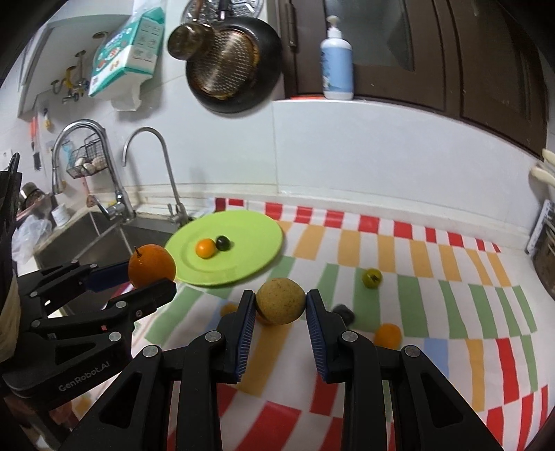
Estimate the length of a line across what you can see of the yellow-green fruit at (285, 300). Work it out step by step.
Real size ≈ 2.6 cm
Edge pixels: (256, 302), (305, 300)
Apparent size = √((305 − 256)² + (302 − 300)²) = 49 px
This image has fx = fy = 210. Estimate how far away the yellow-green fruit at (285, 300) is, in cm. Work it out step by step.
Depth = focal length × real size / apparent size = 210 × 2.6 / 49 = 11.1 cm
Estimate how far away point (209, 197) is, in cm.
52.0
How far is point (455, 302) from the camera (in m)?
0.234
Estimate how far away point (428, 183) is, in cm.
34.8
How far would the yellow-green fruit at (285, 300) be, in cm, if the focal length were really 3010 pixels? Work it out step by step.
Depth = focal length × real size / apparent size = 3010 × 2.6 / 49 = 159.7 cm
